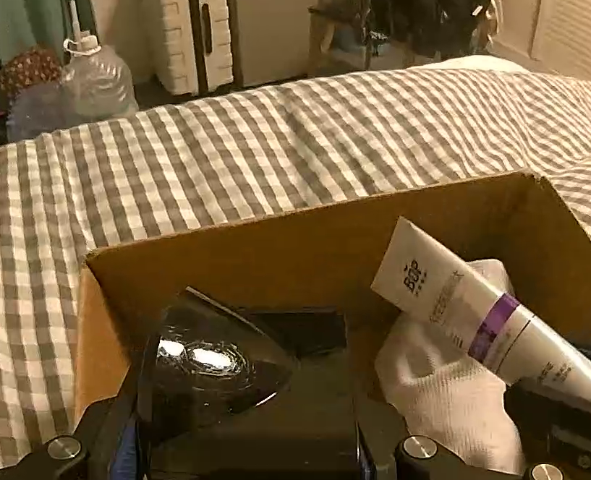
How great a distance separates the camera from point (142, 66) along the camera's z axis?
194.4 cm

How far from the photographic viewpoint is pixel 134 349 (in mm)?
202

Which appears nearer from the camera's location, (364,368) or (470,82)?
(364,368)

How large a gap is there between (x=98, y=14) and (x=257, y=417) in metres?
2.10

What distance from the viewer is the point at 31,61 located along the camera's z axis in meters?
1.63

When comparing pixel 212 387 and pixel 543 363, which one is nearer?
pixel 212 387

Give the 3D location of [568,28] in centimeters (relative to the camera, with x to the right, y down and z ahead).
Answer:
(156.4, -116.3, 193.2)

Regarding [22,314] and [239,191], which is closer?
[22,314]

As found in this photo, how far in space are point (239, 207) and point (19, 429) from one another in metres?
0.20

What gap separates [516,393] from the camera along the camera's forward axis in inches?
4.90

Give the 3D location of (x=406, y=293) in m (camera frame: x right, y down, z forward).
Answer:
(0.045, 0.021, 0.173)

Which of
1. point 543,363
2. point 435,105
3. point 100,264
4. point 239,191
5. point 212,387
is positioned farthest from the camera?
point 435,105

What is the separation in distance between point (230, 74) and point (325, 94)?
1512 mm

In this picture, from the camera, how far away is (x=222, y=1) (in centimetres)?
153.8

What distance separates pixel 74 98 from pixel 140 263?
4.531ft

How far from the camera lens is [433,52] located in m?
1.27

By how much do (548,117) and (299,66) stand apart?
1627 millimetres

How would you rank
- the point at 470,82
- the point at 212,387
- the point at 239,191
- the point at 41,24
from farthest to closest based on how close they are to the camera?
the point at 41,24 > the point at 470,82 > the point at 239,191 > the point at 212,387

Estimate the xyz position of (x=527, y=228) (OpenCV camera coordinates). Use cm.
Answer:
(12.2, -0.7, 21.0)

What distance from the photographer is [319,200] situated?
0.32m

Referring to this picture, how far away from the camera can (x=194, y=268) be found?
0.588ft

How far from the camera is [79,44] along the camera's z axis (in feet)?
4.22

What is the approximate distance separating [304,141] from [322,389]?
0.930ft
